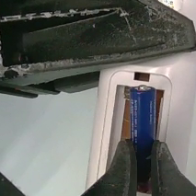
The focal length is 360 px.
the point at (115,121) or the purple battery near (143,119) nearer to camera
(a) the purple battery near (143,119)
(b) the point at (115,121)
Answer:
a
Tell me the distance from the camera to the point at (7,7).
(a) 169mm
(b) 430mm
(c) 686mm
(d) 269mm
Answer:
a
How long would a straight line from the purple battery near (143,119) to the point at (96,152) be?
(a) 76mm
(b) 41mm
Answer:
b
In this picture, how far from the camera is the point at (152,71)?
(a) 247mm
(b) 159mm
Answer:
b
